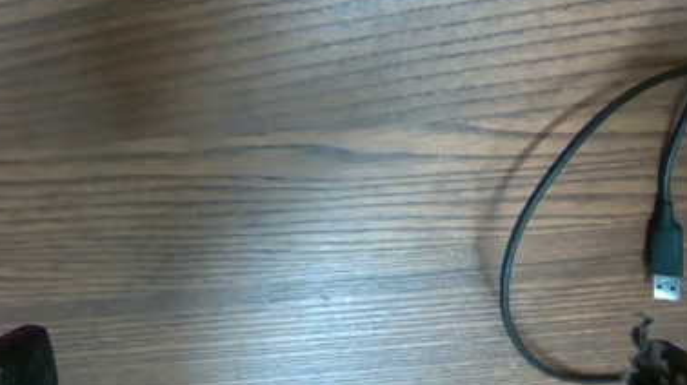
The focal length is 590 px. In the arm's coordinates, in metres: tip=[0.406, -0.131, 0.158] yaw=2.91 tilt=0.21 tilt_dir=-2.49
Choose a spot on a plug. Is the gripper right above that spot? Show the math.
Plug: pixel (666, 235)
Where the gripper would land: (298, 121)
Error right in the image: about 0.175 m
Error up in the image: about -0.058 m
Image right, in the arm's axes = (cos(yaw), sin(yaw)) = (cos(2.91), sin(2.91)) = (-0.973, 0.230)
Image up, in the arm's axes = (-sin(yaw), cos(yaw)) = (-0.230, -0.973)
Move = error right * image right + error up * image up = 0.175 * (-0.973, 0.230) + (-0.058) * (-0.230, -0.973) = (-0.157, 0.097) m
Target = tip + move = (0.406, -0.131) + (-0.157, 0.097) = (0.249, -0.034) m
Length of the move = sqrt((-0.157)^2 + 0.097^2) = 0.185 m
Lined up (within 0.02 m)? 0.185 >= 0.02, so no
